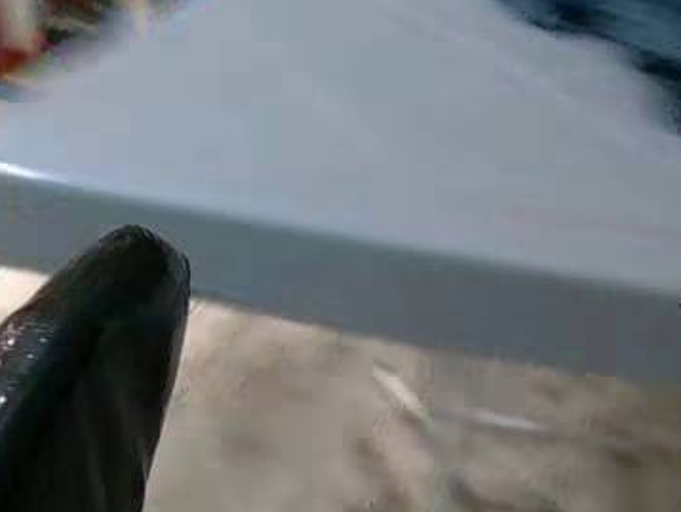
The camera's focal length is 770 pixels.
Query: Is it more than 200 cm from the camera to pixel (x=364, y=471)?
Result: no
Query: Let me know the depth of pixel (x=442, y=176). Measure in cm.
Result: about 28.8 cm
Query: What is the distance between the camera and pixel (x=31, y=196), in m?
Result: about 0.282 m
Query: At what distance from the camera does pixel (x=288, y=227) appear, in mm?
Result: about 268 mm
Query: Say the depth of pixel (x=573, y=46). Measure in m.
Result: about 0.414 m
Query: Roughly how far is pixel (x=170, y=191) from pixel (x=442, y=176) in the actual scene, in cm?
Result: about 9.9 cm
